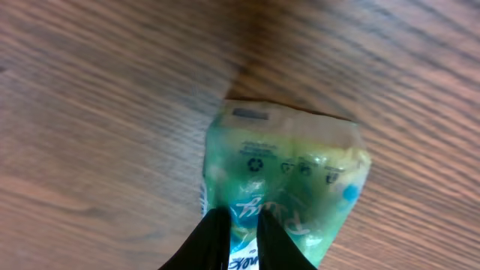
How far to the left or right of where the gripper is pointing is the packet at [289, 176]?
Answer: right: 0.019 metres
